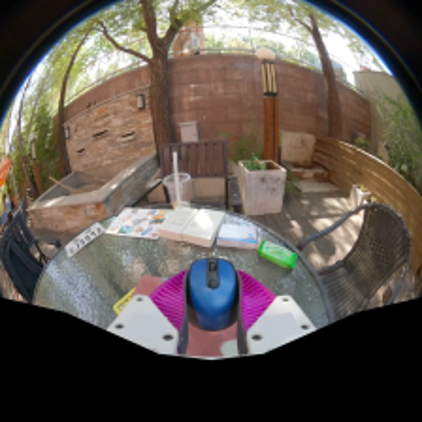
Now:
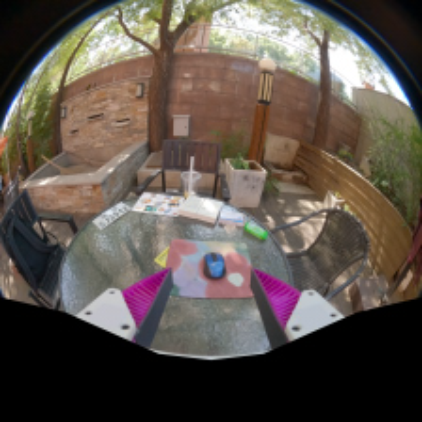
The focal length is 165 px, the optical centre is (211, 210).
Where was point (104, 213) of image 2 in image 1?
[77, 237]
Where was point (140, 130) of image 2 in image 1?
[147, 143]
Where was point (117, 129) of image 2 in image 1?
[123, 144]
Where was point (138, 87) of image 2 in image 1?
[138, 99]
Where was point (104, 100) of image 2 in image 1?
[106, 117]
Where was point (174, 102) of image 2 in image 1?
[178, 110]
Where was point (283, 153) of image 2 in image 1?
[300, 150]
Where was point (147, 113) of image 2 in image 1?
[152, 125]
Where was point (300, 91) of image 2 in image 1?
[306, 82]
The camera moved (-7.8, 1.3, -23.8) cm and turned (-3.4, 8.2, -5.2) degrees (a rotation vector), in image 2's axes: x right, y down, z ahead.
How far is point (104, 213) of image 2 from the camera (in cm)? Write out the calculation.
Same point in image 1: (77, 237)
Lens distortion: too large to triangulate
Depth ≈ 60.1 cm
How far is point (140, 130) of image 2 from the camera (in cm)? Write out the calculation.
Same point in image 1: (147, 143)
Lens distortion: too large to triangulate
Depth ≈ 279.4 cm
